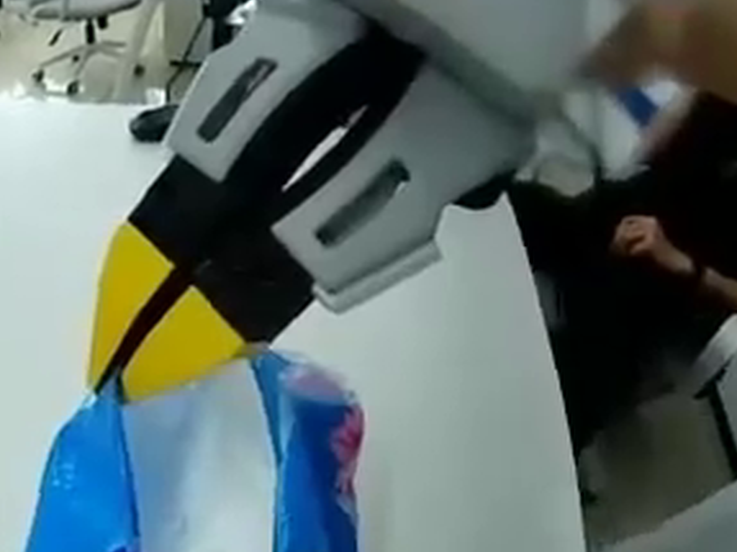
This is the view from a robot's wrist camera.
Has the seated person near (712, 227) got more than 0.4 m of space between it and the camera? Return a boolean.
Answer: True
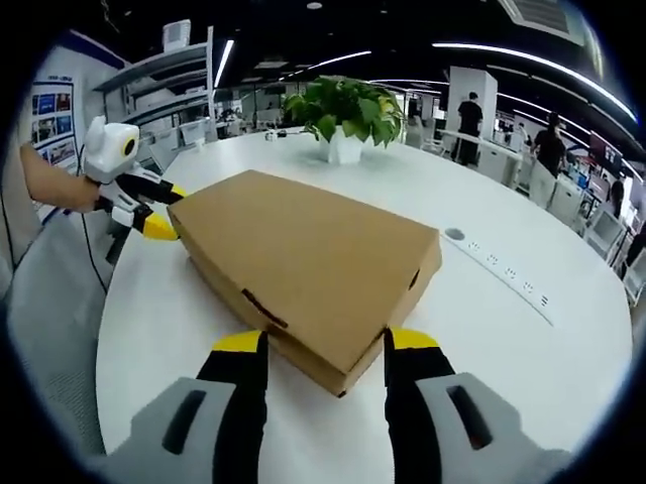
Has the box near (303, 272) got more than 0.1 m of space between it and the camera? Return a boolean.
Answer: True
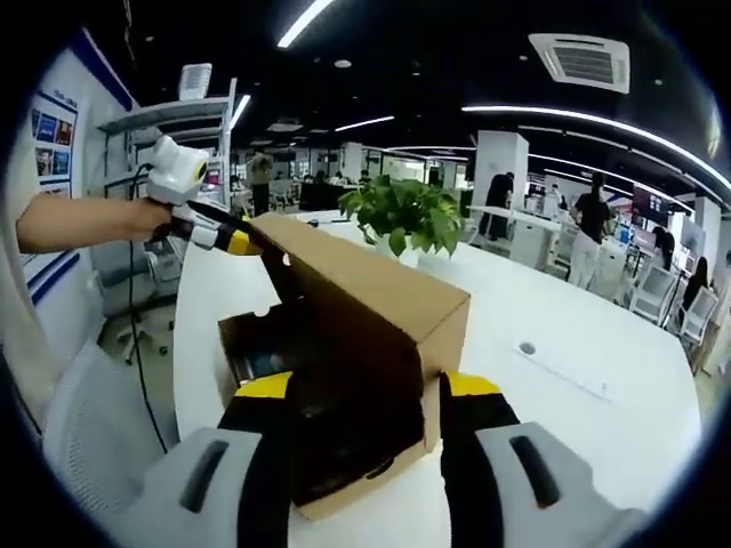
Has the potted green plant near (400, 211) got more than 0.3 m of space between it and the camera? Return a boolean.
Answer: True
